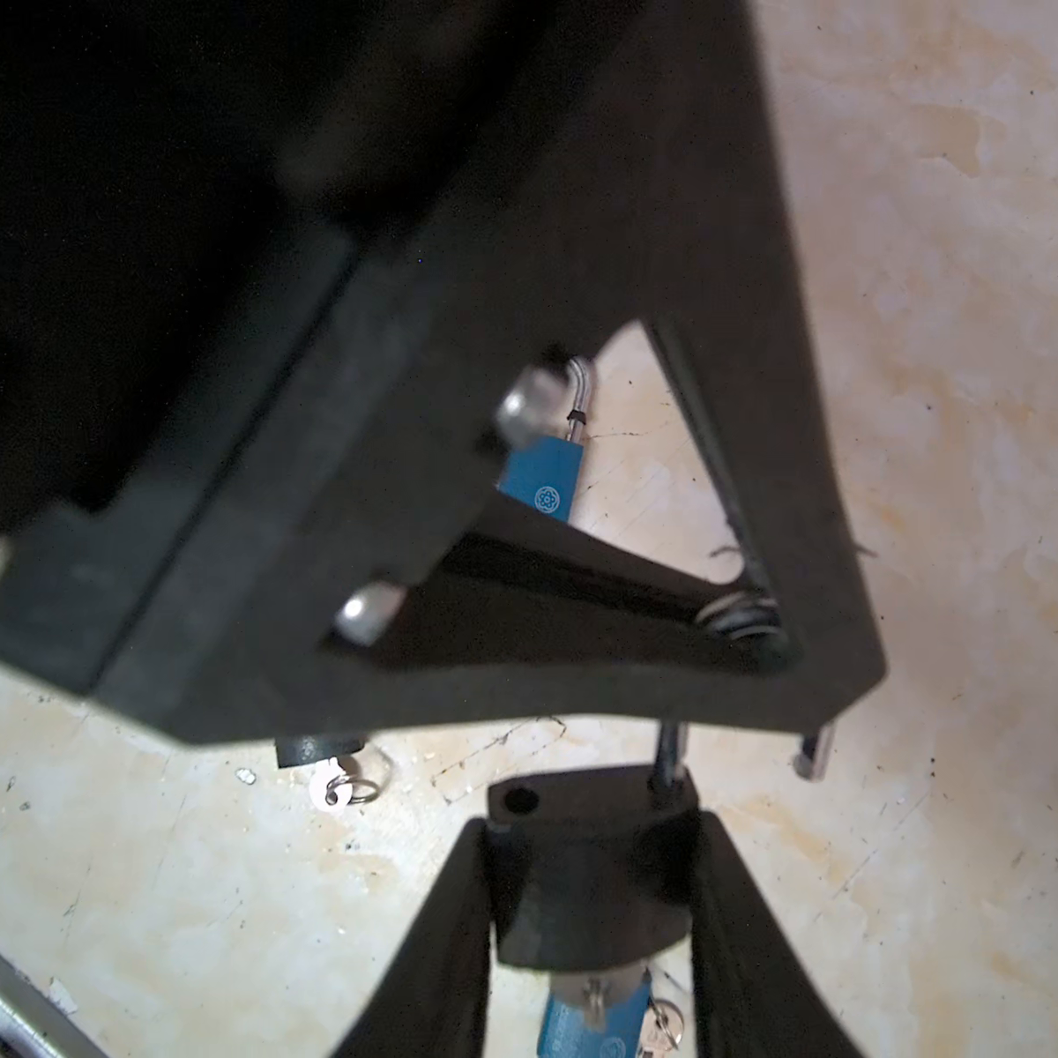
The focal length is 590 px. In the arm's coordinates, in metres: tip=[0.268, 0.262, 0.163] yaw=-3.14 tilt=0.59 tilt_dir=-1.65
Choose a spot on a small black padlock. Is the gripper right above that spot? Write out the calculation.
Small black padlock: pixel (584, 888)
Where the gripper would land: (573, 855)
Offset right in the image ≈ 0.001 m
Offset up in the image ≈ 0.000 m
Image right, in the arm's axes = (cos(yaw), sin(yaw)) = (cos(-3.14), sin(-3.14)) = (-1.000, -0.002)
Image up, in the arm's axes = (-sin(yaw), cos(yaw)) = (0.002, -1.000)
Move = offset right * image right + offset up * image up = 0.001 * (-1.000, -0.002) + 0.000 * (0.002, -1.000) = (-0.001, 0.000) m
Target = tip + move = (0.268, 0.262) + (-0.001, 0.000) = (0.267, 0.262) m
Distance to move = sqrt((-0.001)^2 + 0.000^2) = 0.001 m
Lined up (within 0.02 m)? 0.001 < 0.02, so yes
